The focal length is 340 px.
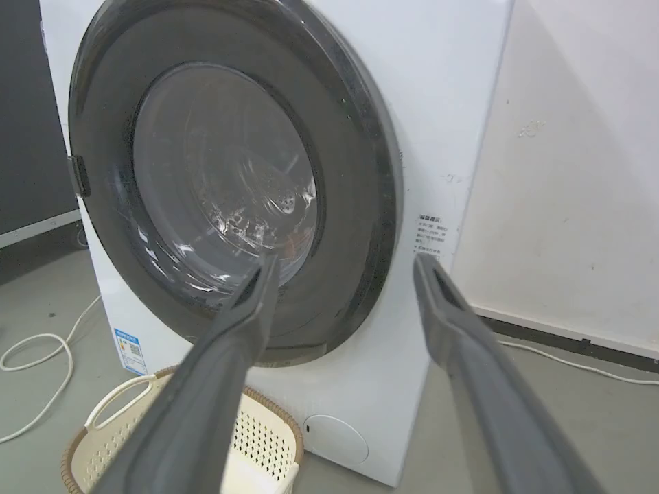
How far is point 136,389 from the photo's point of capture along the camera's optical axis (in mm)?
721

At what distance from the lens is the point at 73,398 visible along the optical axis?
0.69 metres

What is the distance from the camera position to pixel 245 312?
0.09 meters

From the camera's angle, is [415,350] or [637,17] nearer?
[415,350]

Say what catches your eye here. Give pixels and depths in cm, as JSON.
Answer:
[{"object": "floor", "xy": [620, 425], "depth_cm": 68.2}, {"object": "door", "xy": [222, 192], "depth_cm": 49.4}, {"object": "washer", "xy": [441, 103], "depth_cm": 30.5}, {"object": "basket", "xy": [269, 432], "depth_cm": 54.9}]

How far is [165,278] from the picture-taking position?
52.0cm

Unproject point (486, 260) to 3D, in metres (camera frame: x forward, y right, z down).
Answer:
(0.879, 0.416, 0.036)

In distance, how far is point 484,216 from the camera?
0.84 meters

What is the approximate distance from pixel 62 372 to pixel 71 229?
71.3 centimetres

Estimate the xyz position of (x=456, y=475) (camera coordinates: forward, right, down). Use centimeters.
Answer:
(58.0, 22.5, 40.6)

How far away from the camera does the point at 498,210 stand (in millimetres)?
823

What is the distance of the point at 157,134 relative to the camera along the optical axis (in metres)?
0.48

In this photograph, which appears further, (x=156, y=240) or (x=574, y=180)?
(x=574, y=180)

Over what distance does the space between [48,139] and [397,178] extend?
4.016 feet

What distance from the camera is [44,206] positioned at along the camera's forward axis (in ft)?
3.51

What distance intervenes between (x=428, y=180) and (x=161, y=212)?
412mm

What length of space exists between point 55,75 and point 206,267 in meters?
0.36

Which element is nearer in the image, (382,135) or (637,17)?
(382,135)
